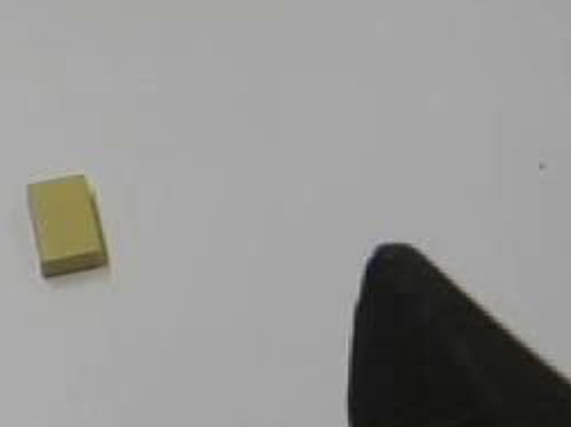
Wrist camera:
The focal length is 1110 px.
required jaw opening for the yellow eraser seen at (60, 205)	2.1 cm.
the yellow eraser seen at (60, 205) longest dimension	3.3 cm.
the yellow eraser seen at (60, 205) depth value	38.0 cm.
